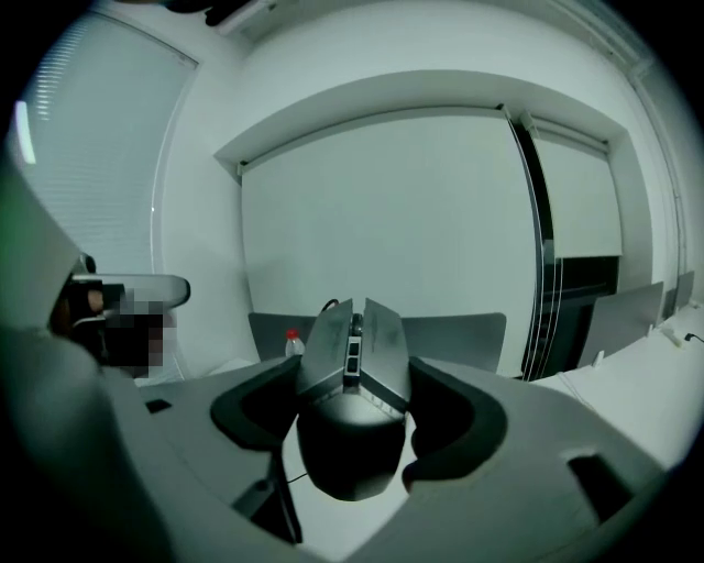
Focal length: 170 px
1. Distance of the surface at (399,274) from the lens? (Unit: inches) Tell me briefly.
Relative to the camera, the surface at (399,274) sits at a depth of 21.4 inches.
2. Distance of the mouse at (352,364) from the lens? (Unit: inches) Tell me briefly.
Relative to the camera, the mouse at (352,364) sits at a depth of 3.7 inches.
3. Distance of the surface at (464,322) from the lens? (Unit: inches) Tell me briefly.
Relative to the camera, the surface at (464,322) sits at a depth of 13.2 inches.
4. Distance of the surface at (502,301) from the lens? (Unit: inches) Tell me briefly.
Relative to the camera, the surface at (502,301) sits at a depth of 17.9 inches.
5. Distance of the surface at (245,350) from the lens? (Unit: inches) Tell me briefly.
Relative to the camera, the surface at (245,350) sits at a depth of 28.1 inches.
